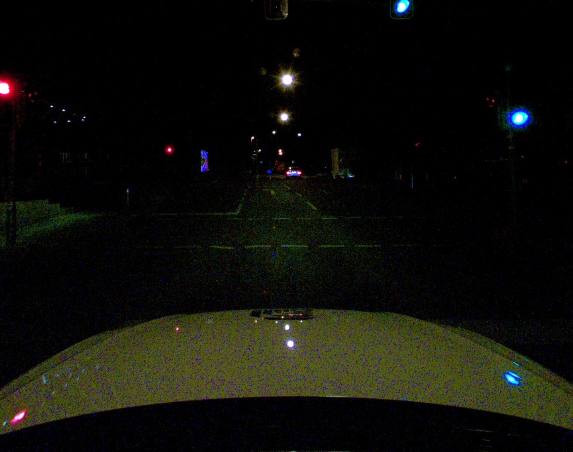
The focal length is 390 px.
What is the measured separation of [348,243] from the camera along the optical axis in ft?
25.2

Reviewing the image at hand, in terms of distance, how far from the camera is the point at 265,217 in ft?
38.1

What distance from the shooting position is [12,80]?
7463mm

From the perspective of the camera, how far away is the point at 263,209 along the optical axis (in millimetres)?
13900

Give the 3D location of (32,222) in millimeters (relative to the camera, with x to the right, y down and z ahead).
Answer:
(-6759, -105, 10244)

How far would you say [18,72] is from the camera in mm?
8634

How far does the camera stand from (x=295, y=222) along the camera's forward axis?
10.6m

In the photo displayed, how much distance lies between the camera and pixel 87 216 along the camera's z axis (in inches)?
455

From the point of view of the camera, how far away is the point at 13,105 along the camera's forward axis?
720 cm

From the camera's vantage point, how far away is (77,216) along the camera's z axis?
37.2 feet

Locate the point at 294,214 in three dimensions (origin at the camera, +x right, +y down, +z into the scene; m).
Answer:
(0.27, -0.37, 12.38)
